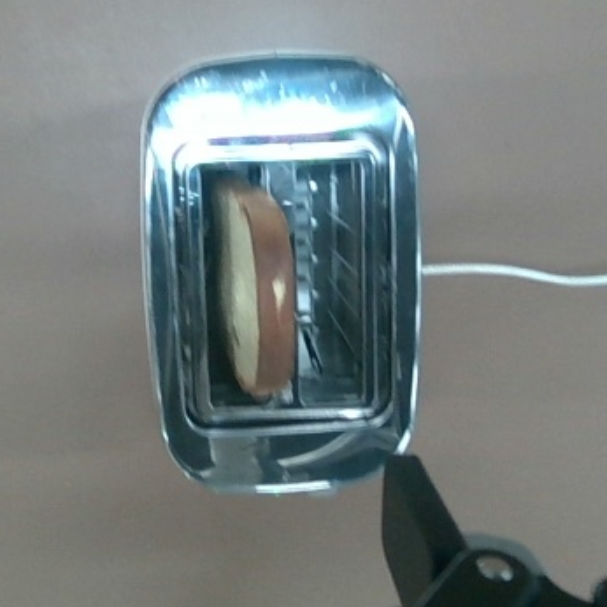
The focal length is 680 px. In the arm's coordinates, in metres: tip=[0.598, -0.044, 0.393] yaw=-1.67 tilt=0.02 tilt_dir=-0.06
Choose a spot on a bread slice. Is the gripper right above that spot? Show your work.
Bread slice: pixel (257, 288)
Going straight down, the gripper lands at: (213, 287)
Gap right in the image ≈ 0.023 m
Gap up in the image ≈ 0.011 m
Image right, in the arm's axes = (cos(yaw), sin(yaw)) = (cos(-1.67), sin(-1.67)) = (-0.099, -0.995)
Image up, in the arm's axes = (-sin(yaw), cos(yaw)) = (0.995, -0.099)
Move = gap right · image right + gap up · image up = 0.023 · (-0.099, -0.995) + 0.011 · (0.995, -0.099) = (0.009, -0.024) m
Goal = tip + move = (0.598, -0.044) + (0.009, -0.024) = (0.607, -0.068) m
Length of the move = √(0.009² + (-0.024)²) = 0.026 m
Lined up (within 0.02 m)? 0.026 ≥ 0.02, so no
